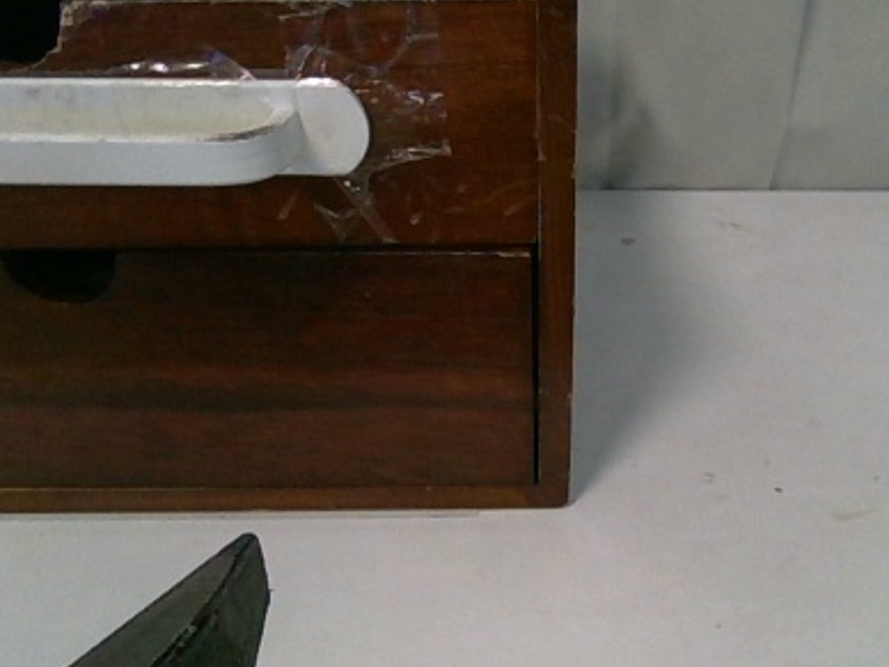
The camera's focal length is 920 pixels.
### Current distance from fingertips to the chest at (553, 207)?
21.4 cm

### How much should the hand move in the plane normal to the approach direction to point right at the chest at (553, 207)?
left by 0.7 cm, down by 3.9 cm

